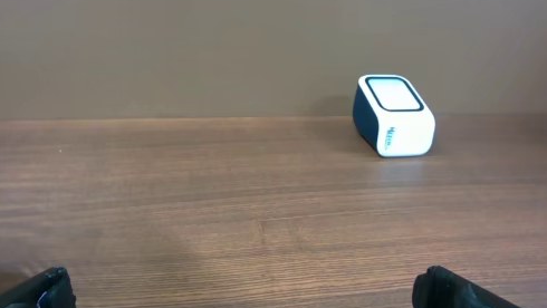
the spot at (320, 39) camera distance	59.2 centimeters
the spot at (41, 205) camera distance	37.5 centimeters
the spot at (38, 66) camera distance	52.4 centimeters
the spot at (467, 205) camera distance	44.3 centimeters
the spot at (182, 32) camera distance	54.4 centimeters
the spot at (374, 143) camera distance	54.0 centimeters
